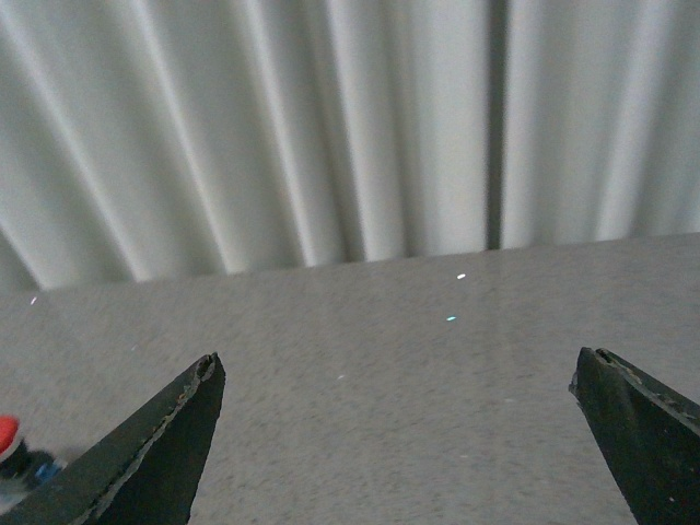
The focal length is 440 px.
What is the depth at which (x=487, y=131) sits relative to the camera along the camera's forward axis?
48.6cm

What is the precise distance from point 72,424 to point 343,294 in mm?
317

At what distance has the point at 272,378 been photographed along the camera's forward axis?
0.440m

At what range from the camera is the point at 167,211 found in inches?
23.42

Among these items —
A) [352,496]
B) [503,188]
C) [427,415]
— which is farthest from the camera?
[503,188]

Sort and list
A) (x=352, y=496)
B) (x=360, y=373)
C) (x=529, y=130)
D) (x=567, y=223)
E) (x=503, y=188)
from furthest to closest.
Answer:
(x=567, y=223), (x=503, y=188), (x=529, y=130), (x=360, y=373), (x=352, y=496)

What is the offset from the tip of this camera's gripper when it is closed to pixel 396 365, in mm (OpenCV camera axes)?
(37, 74, 329)

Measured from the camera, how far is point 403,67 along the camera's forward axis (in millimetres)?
476

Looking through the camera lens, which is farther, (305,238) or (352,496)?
(305,238)

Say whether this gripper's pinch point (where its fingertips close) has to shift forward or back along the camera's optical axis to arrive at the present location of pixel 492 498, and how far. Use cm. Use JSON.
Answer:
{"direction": "forward", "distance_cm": 20.5}

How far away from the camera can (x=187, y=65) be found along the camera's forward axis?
47.5 cm

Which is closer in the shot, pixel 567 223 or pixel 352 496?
pixel 352 496

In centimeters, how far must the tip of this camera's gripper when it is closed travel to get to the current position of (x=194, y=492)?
4.7

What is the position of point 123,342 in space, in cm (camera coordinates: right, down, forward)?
(-27.9, 9.2, 53.1)

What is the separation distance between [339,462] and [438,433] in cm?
8.3

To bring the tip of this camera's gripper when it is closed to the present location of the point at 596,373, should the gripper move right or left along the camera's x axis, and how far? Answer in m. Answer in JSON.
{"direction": "right", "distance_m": 0.044}

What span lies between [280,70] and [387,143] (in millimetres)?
146

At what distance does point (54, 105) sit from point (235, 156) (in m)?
0.206

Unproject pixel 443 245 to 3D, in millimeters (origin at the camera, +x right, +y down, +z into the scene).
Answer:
(124, -30, 583)

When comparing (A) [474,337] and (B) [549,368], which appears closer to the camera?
(B) [549,368]

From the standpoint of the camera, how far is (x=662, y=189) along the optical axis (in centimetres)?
51.9

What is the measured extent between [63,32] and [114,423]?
41.3cm

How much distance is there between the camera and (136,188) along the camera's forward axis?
22.13 inches

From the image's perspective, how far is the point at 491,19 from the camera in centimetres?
42.3

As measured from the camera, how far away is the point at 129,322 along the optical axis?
56.5 cm

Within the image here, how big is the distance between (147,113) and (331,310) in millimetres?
330

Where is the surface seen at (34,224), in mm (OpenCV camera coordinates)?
(-431, -59, 588)
